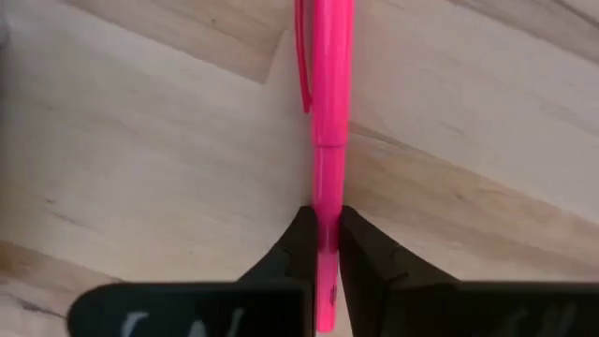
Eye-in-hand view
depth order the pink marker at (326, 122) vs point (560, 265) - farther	point (560, 265)
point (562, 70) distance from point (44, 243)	185 millimeters
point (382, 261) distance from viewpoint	67 millimeters
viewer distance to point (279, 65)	90 millimeters
